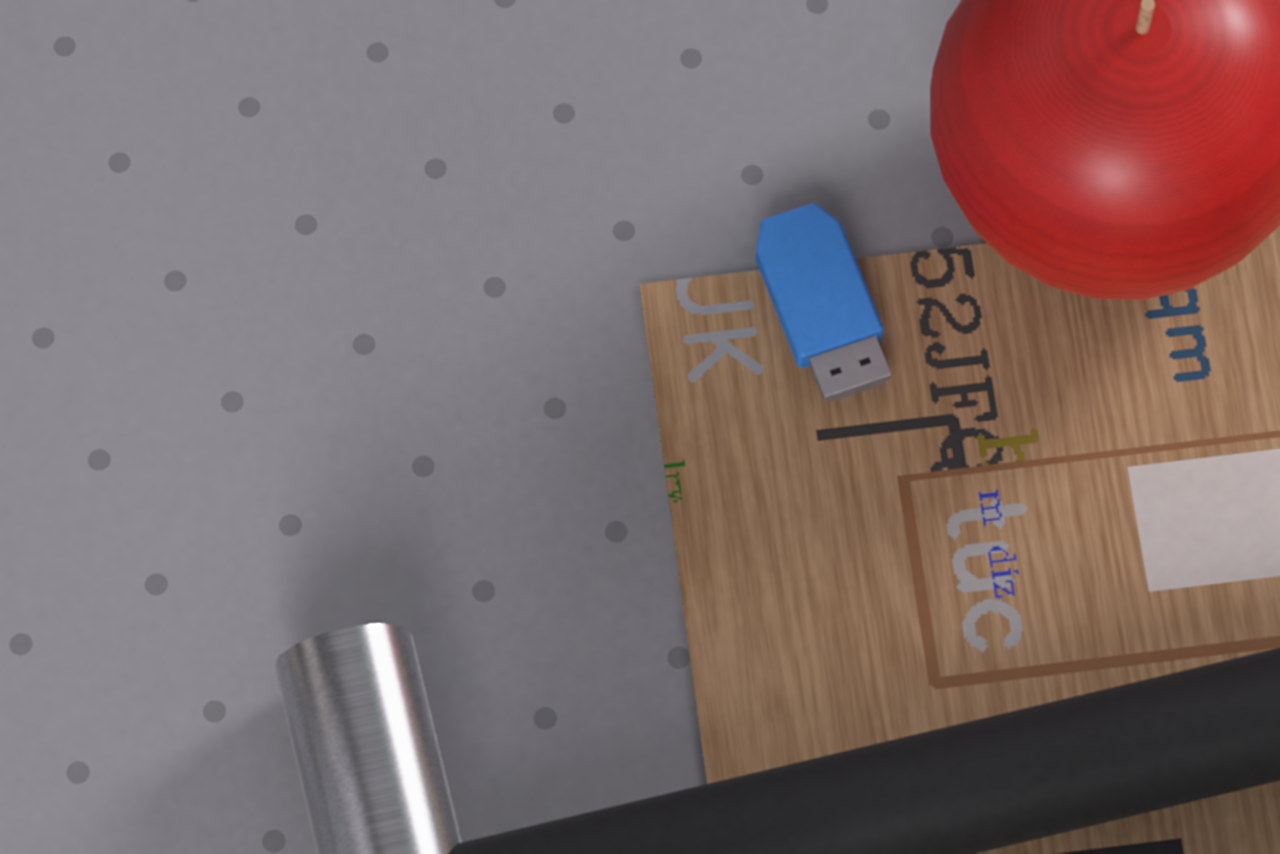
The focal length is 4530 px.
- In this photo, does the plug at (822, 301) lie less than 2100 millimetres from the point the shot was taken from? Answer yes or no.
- yes
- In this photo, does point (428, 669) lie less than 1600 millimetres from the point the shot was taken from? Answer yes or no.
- yes
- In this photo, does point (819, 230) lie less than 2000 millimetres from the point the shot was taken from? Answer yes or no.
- yes
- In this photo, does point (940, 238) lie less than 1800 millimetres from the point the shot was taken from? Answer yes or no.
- yes
